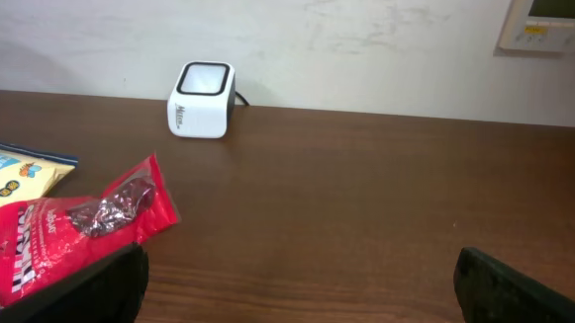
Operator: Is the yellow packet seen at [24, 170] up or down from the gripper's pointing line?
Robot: down
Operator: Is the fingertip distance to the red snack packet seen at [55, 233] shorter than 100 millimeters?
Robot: nope
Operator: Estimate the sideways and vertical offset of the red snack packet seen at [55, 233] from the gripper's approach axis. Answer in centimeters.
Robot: 20.9 to the left, 11.1 down
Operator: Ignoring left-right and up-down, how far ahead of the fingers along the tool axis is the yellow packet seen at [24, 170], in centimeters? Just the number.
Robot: 22.1
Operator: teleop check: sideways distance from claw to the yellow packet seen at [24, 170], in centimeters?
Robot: 29.4 to the left
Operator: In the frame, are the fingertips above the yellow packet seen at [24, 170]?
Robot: nope
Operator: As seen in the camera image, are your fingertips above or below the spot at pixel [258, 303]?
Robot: above
